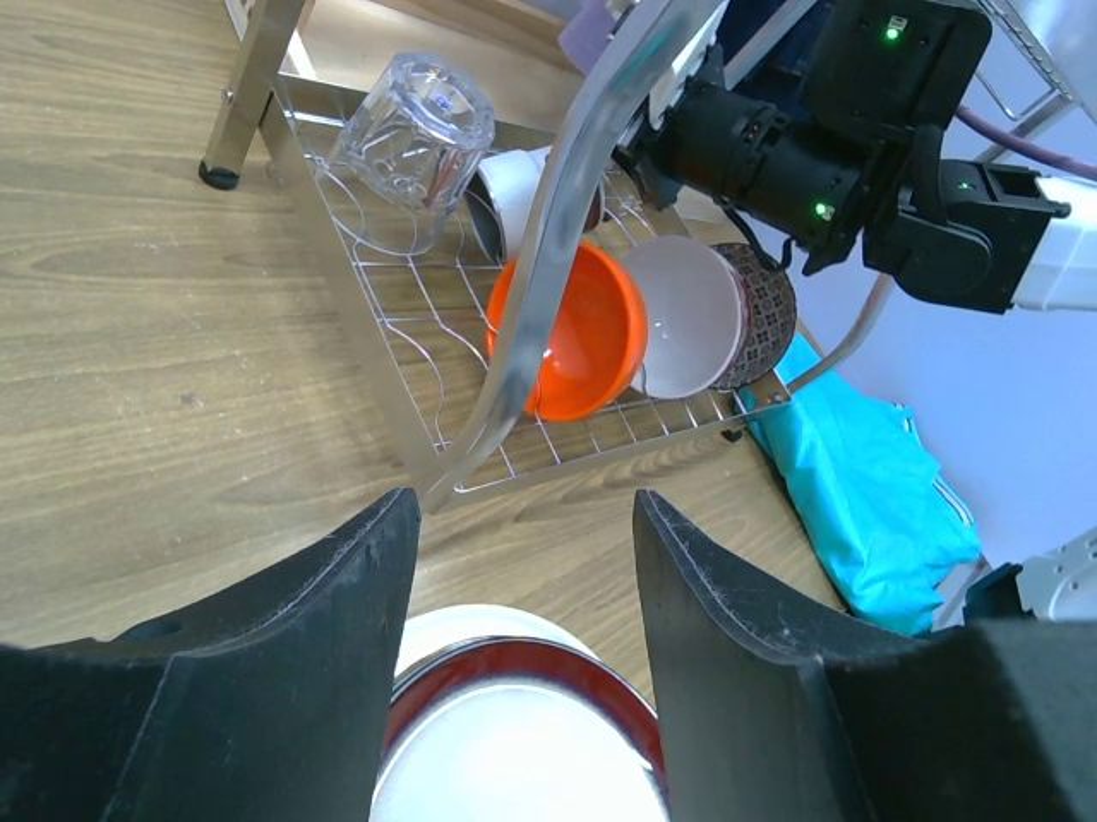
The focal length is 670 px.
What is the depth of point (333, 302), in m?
0.434
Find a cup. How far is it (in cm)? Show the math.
Position in the image: (408, 149)
Endpoints: (353, 115), (464, 191)
Span in pixels = √((464 - 353)² + (191 - 115)²) = 135 px
Actual span ≈ 7.1 cm
Depth = focal length · actual span / span in pixels = 670 · 7.1 / 135 = 35.2 cm
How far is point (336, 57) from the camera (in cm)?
55.7
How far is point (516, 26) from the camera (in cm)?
73.2
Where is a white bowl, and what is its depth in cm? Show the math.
Position in the image: (695, 300)
Endpoints: (681, 237), (692, 393)
Span in pixels = √((692 - 681)² + (393 - 237)²) = 156 px
Actual span ≈ 10.6 cm
Depth = focal length · actual span / span in pixels = 670 · 10.6 / 156 = 45.5 cm
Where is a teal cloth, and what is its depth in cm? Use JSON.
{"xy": [888, 530], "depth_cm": 65.6}
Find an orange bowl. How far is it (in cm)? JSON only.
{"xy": [592, 360], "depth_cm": 40.9}
